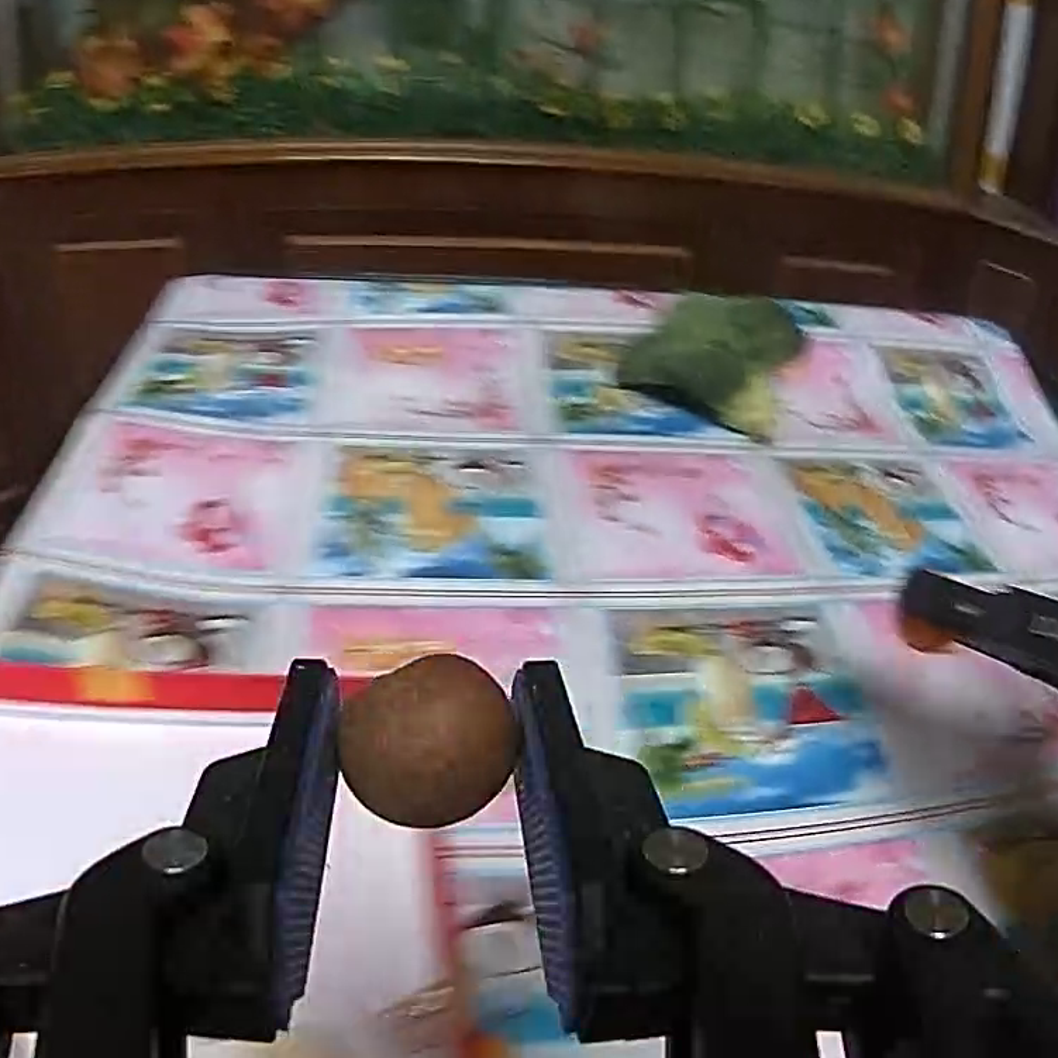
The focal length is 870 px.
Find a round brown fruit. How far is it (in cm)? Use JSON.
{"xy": [428, 737], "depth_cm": 10.6}
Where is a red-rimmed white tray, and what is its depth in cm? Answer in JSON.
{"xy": [41, 805], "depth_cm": 29.9}
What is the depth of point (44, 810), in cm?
29.7
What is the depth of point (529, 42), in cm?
131.7
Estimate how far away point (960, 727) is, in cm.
35.2
